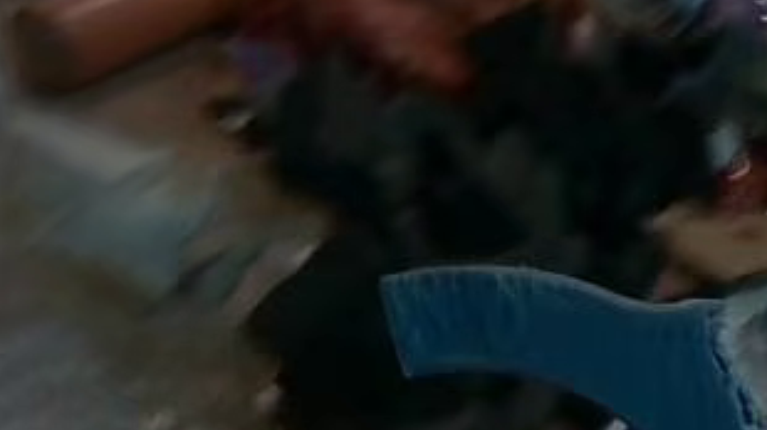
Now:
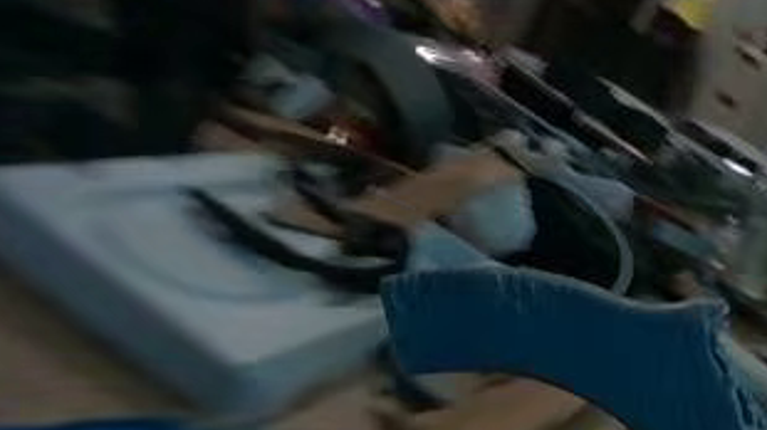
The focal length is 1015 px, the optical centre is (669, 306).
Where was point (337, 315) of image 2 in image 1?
out of view
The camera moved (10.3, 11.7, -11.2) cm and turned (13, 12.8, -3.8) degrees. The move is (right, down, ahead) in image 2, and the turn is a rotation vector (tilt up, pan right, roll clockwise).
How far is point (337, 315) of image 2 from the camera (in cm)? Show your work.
In image 1: out of view, so can't triangulate
Depth by eye ≈ 36.6 cm
